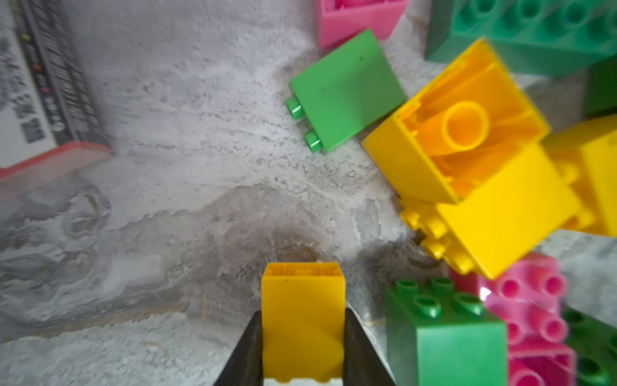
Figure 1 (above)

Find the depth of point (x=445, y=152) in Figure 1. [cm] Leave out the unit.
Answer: 7.0
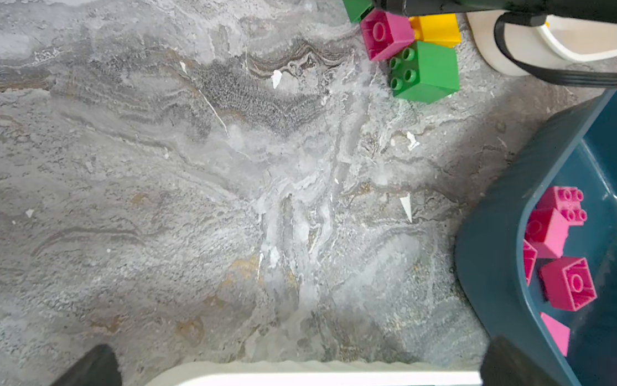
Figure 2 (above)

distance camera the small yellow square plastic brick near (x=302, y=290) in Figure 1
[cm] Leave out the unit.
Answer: 8.1
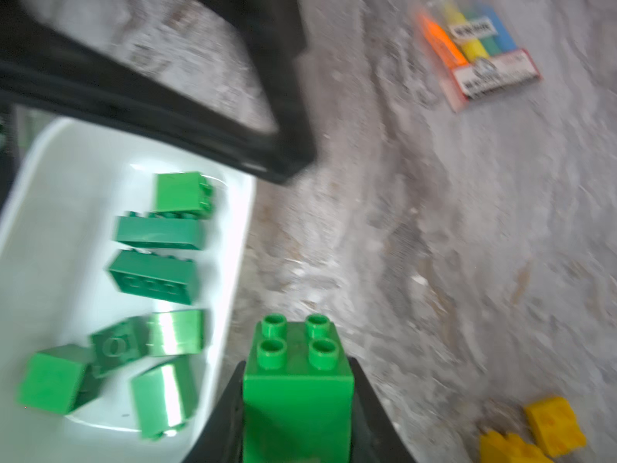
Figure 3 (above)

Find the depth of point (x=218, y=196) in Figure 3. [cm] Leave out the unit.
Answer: 24.2
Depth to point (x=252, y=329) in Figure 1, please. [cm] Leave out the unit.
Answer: 8.0
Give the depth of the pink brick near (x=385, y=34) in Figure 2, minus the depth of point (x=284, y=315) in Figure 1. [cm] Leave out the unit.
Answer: 18.7
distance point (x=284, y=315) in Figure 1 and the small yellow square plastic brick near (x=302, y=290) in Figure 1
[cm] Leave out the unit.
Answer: 1.1
